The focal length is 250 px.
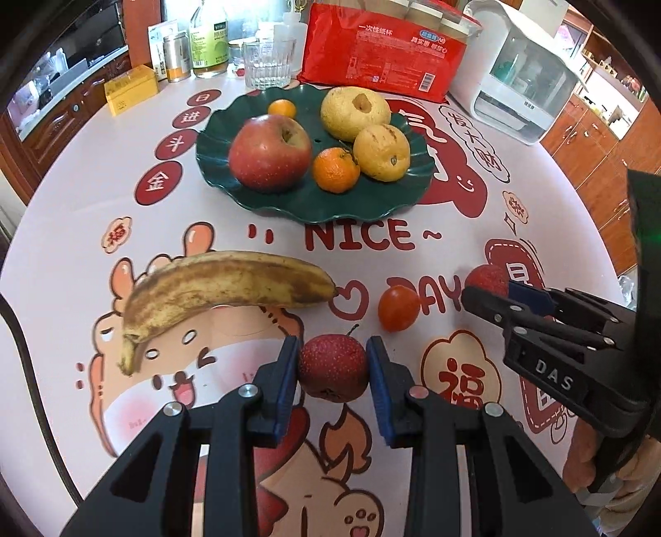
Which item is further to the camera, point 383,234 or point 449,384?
point 383,234

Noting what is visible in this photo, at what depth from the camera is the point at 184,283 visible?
130 millimetres

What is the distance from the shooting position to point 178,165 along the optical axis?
0.694 feet

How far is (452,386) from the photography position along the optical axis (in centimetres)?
16.0

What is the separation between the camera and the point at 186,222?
0.184 m

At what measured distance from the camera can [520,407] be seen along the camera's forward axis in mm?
157

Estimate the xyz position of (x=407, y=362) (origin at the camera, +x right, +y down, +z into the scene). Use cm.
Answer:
(5.4, 5.7, 16.4)

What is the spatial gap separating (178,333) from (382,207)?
179 mm

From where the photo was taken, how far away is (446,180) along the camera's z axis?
25.9cm

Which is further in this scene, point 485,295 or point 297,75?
point 297,75

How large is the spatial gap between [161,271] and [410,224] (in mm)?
201

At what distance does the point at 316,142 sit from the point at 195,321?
20.6 cm

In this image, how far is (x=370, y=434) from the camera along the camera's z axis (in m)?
0.139

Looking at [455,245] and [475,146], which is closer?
[455,245]

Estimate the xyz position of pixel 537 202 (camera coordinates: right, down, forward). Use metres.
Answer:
(0.342, -0.127, 0.297)

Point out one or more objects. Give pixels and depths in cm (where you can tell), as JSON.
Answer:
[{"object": "clear ribbed glass", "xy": [269, 64]}, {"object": "small dark-red speckled hawthorn fruit", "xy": [333, 368], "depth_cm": 9.9}, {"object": "white countertop appliance", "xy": [525, 70]}, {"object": "red apple", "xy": [271, 153], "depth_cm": 15.8}, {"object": "brown-spotted yellow banana", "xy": [223, 289], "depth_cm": 13.6}, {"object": "dark green scalloped plate", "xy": [289, 207]}]

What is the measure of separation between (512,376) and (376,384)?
16.9 centimetres

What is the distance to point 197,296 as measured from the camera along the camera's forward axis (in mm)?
133
